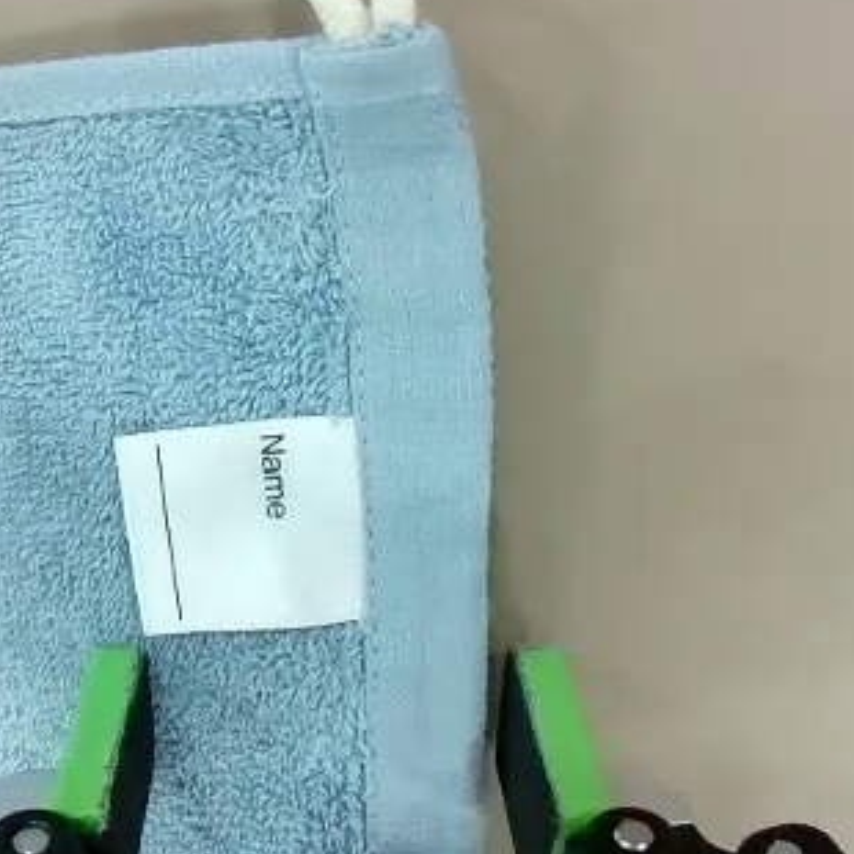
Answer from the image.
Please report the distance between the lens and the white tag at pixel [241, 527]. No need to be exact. ~14 centimeters
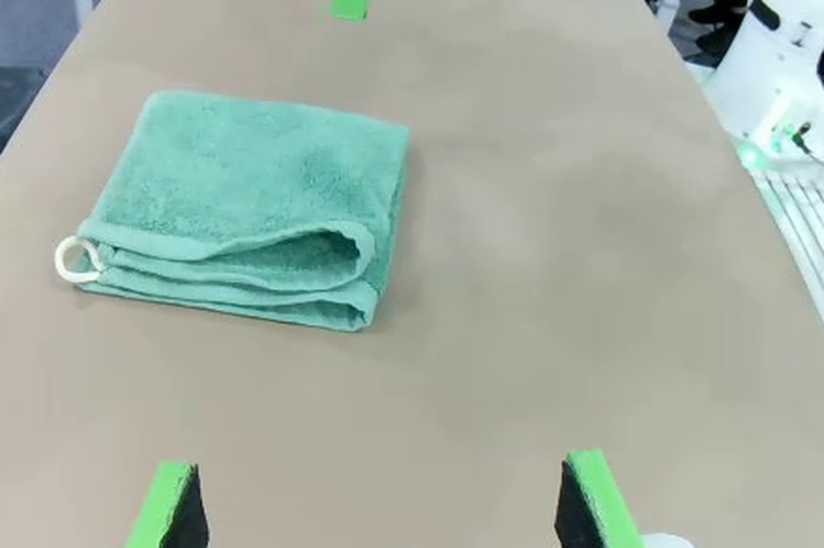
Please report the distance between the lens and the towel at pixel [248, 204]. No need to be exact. ~41 centimeters
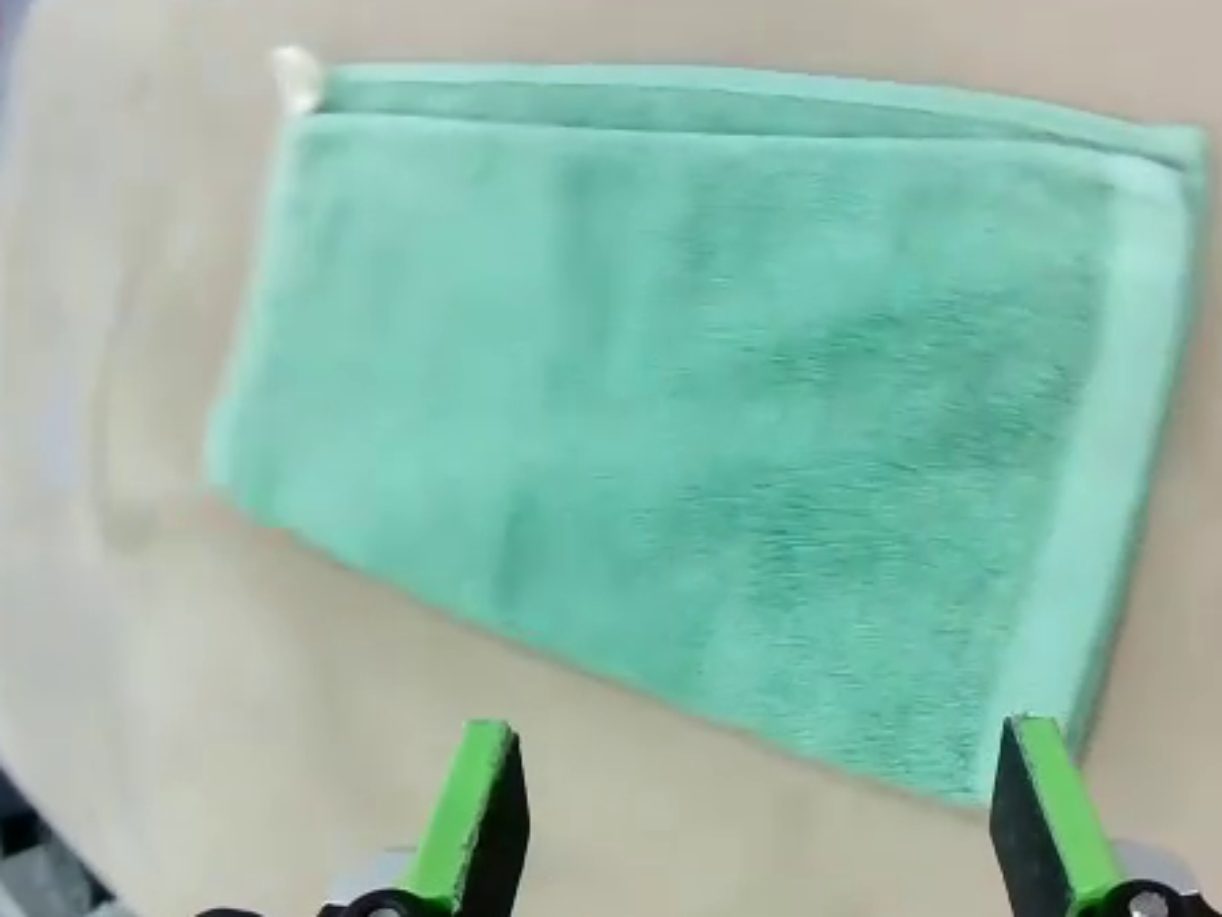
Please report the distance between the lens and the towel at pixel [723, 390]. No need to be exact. ~27 centimeters
